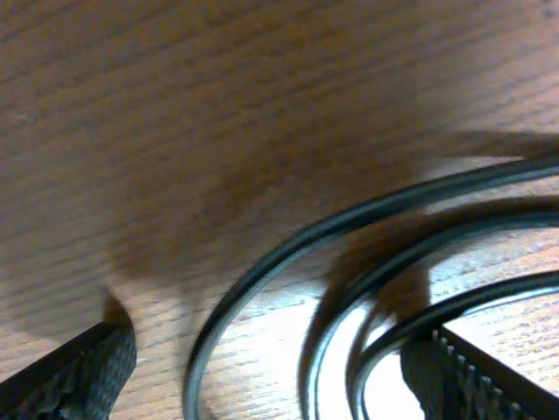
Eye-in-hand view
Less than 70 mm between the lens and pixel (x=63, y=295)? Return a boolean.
False
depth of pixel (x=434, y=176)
Maybe 8.1 cm.
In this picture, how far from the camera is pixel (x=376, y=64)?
Pixel (x=376, y=64) sits about 7.1 cm away.
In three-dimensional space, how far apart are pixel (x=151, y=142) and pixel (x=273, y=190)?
Best guess: 2.6 cm.
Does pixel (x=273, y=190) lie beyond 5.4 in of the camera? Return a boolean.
False
